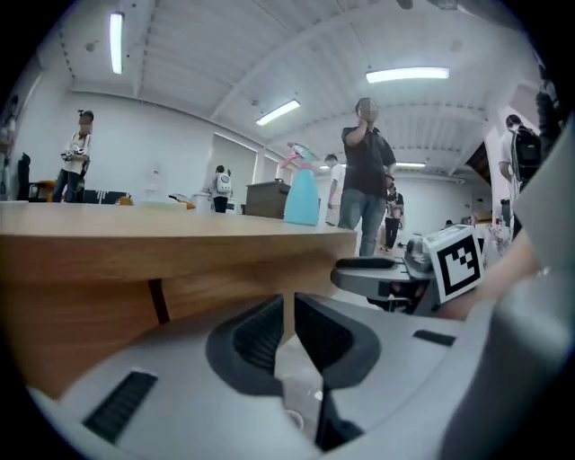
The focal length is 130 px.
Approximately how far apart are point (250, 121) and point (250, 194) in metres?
2.993

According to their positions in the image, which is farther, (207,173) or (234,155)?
(234,155)

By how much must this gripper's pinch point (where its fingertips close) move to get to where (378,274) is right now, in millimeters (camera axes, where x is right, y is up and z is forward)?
(105, -3, 37)

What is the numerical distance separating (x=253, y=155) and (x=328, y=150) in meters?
2.443

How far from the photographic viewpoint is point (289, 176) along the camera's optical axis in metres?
5.147

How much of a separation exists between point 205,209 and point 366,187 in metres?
2.918

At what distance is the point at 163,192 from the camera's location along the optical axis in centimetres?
222.9

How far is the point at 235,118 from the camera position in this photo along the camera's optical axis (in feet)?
8.979

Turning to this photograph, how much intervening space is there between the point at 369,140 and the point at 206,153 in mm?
3521

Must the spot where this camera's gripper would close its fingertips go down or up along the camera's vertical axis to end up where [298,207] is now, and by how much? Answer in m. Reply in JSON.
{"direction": "up", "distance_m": 0.100}

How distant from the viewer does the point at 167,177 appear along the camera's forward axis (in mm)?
2232

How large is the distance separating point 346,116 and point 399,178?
3268 millimetres

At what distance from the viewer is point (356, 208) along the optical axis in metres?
0.934

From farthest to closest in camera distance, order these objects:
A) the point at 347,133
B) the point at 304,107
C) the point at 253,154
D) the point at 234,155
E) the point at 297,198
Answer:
the point at 253,154
the point at 234,155
the point at 304,107
the point at 347,133
the point at 297,198

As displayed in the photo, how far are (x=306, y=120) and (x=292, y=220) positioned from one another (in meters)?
3.585

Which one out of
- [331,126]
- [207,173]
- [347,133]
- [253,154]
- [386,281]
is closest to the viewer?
[386,281]

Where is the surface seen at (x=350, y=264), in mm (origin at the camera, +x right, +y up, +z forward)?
(110, -62, 222)

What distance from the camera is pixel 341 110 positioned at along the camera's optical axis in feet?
7.199

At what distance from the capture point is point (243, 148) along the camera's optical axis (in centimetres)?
360.7

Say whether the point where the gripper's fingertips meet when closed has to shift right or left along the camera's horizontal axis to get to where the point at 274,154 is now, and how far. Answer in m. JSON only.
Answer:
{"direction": "left", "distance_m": 0.508}

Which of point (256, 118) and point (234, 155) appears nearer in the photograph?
point (256, 118)

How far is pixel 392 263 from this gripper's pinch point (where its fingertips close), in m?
0.174

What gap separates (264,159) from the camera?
167.97 inches

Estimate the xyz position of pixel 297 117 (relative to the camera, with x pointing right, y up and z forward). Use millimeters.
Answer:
(223, 2638, 2641)

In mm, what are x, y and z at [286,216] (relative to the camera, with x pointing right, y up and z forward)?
(-5, 28, 304)

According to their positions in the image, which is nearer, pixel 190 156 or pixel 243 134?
pixel 190 156

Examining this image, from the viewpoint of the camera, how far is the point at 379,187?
0.882 meters
